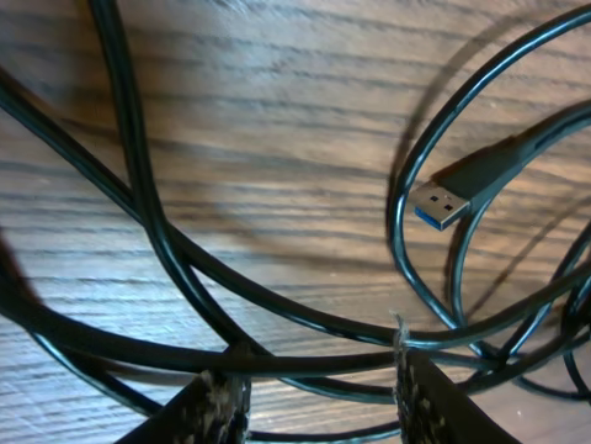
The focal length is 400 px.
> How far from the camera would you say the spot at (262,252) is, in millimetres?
It's 126 millimetres away.
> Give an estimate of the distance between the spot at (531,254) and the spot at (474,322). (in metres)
Around 0.039 metres.
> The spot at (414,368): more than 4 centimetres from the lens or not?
yep
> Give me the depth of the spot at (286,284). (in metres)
About 0.133 metres.
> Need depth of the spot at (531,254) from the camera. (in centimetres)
That's 16.5 centimetres.
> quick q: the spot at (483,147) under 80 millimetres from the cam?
nope
